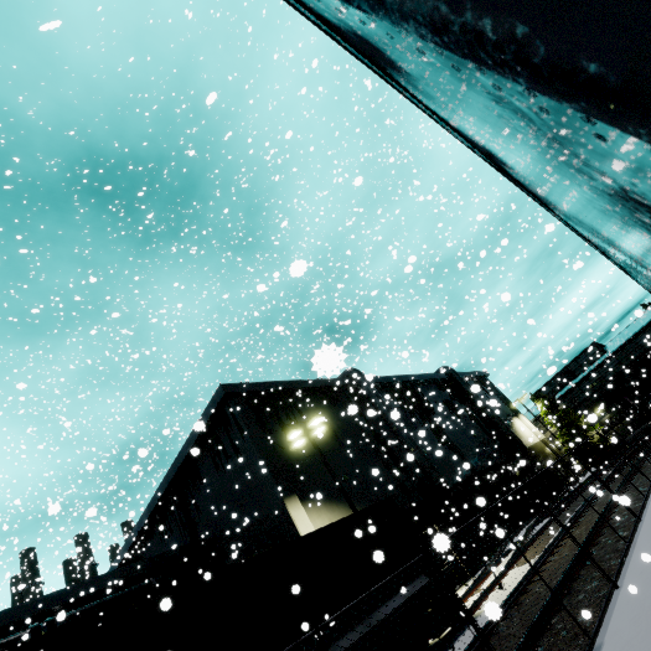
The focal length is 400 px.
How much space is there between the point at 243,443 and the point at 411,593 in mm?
14105

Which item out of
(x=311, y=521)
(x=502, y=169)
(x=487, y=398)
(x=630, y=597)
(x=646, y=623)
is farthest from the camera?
(x=487, y=398)

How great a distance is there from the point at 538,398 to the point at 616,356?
32.0ft

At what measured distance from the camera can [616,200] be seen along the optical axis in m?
1.15

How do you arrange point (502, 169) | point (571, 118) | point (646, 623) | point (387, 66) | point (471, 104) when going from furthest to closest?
point (646, 623), point (502, 169), point (387, 66), point (471, 104), point (571, 118)

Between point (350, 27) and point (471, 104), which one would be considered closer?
point (471, 104)

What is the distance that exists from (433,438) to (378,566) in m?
25.0

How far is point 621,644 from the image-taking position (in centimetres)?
511

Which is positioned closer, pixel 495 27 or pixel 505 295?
pixel 495 27

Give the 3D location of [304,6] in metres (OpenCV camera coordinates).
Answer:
(-0.08, -1.13, 1.47)

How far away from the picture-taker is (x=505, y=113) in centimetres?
102

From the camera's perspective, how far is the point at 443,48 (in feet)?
2.64

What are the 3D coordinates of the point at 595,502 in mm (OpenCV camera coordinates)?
(11154, 7408, 16245)

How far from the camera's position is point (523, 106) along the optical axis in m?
0.83

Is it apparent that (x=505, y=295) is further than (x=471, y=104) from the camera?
Yes

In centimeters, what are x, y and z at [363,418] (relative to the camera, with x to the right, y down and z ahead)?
(293, 729, 3021)

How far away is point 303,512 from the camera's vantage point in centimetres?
2035

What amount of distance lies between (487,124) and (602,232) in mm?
1617

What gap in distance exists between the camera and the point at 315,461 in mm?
24462

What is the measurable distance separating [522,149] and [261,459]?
73.2ft

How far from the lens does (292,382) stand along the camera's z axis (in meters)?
27.9

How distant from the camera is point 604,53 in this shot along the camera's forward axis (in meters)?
0.51

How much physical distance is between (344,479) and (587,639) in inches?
769
